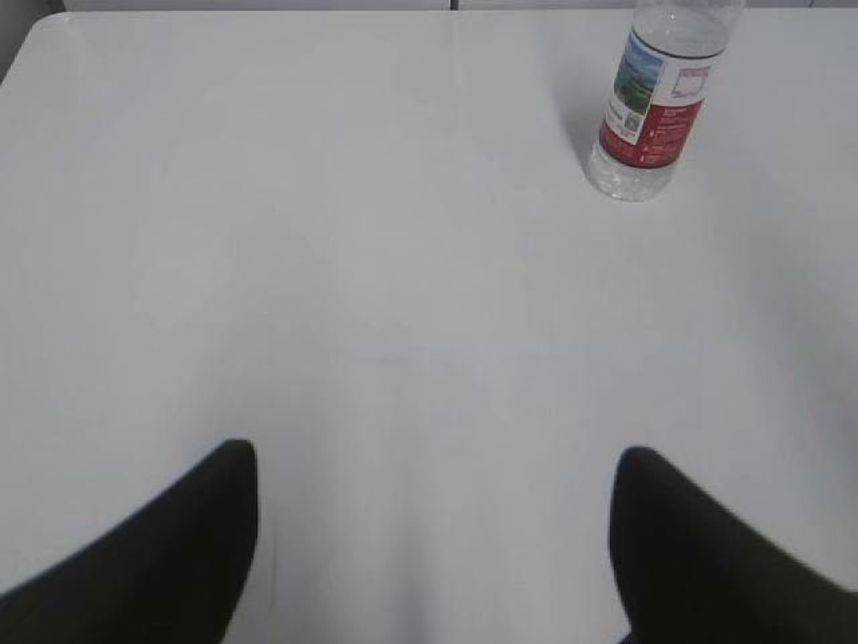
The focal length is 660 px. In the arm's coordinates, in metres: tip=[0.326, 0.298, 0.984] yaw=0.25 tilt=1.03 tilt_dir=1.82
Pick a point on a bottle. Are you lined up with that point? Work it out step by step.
Bottle: at (677, 39)
Spot straight below the gripper: below the picture
Gap right in the picture ~ 0.145 m
Gap up in the picture ~ 0.322 m
Picture right, in the arm's axes = (cos(yaw), sin(yaw)) = (cos(0.25), sin(0.25)) = (0.969, 0.247)
Picture up, in the arm's axes = (-sin(yaw), cos(yaw)) = (-0.247, 0.969)
Move = gap right * picture right + gap up * picture up = 0.145 * (0.969, 0.247) + 0.322 * (-0.247, 0.969) = (0.061, 0.348) m
New position = tip + move = (0.326, 0.298) + (0.061, 0.348) = (0.387, 0.646) m
Distance to move = sqrt(0.061**2 + 0.348**2) = 0.353 m
Lined up (within 0.02 m)? 0.353 >= 0.02, so no
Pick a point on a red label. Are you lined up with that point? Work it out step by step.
Red label: at (665, 128)
Spot straight below the gripper: below the picture
Gap right in the picture ~ 0.152 m
Gap up in the picture ~ 0.313 m
Picture right, in the arm's axes = (cos(yaw), sin(yaw)) = (cos(0.25), sin(0.25)) = (0.969, 0.247)
Picture up, in the arm's axes = (-sin(yaw), cos(yaw)) = (-0.247, 0.969)
Move = gap right * picture right + gap up * picture up = 0.152 * (0.969, 0.247) + 0.313 * (-0.247, 0.969) = (0.070, 0.341) m
New position = tip + move = (0.326, 0.298) + (0.070, 0.341) = (0.396, 0.639) m
Distance to move = sqrt(0.070**2 + 0.341**2) = 0.348 m
Lined up (within 0.02 m)? 0.348 >= 0.02, so no
